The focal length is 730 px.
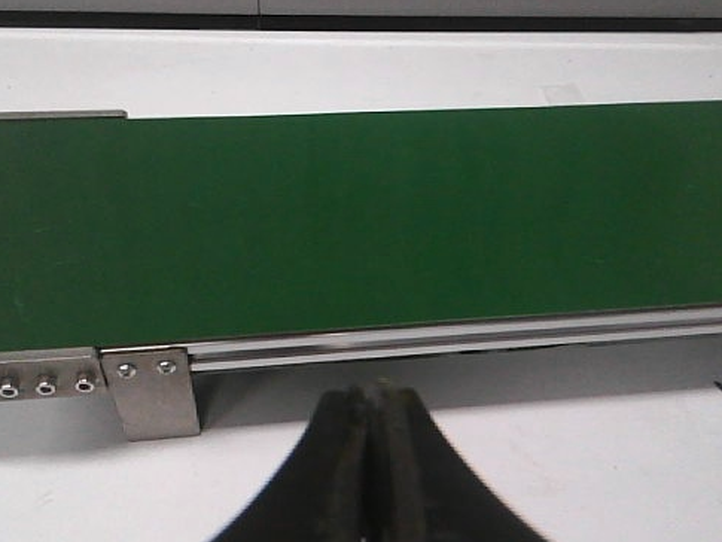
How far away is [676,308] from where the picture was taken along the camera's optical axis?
1.087ft

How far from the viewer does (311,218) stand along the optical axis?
35.4 centimetres

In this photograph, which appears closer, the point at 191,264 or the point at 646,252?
the point at 191,264

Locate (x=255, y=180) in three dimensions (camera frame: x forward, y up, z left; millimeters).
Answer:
(369, 45, 53)

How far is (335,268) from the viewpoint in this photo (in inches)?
13.13

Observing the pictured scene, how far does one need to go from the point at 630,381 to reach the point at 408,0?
36.2 centimetres

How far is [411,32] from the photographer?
1.979 feet

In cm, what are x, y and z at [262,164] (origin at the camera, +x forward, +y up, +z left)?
(37.7, 5.5, 5.1)

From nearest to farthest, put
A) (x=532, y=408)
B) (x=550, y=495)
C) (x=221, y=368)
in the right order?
1. (x=221, y=368)
2. (x=550, y=495)
3. (x=532, y=408)

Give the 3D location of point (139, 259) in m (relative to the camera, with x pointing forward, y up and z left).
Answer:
(0.329, 0.005, 0.099)

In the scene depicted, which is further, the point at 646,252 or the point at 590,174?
the point at 590,174

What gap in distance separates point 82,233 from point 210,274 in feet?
0.21

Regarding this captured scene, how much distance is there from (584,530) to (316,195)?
201 mm

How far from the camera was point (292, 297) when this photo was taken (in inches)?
12.63

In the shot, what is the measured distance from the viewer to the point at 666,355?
1.316 ft

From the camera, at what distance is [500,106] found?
54.5cm

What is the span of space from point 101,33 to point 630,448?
47.6 centimetres

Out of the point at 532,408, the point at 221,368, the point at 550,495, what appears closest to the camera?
the point at 221,368

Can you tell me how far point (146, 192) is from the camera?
358mm

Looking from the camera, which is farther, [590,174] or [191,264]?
[590,174]

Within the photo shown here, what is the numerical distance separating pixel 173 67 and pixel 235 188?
22.6cm

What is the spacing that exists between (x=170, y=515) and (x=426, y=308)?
0.14 m

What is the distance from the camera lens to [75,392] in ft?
0.99
